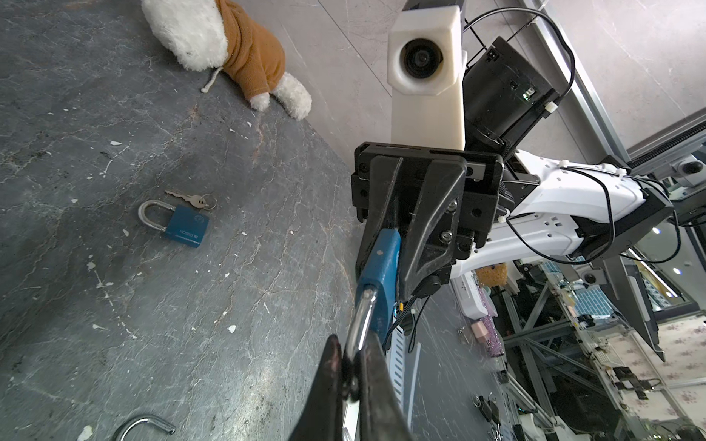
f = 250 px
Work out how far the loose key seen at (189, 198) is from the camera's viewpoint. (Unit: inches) I'd estimate 11.9 inches.
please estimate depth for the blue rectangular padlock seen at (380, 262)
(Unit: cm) Approximately 10.7 centimeters.
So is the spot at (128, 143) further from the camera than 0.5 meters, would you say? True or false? false
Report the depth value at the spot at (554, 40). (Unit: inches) 18.0 inches or so.
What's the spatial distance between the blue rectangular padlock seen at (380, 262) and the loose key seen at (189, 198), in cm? Approximately 28.7 centimeters.
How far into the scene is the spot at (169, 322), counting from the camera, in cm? That's 23.6 centimeters.
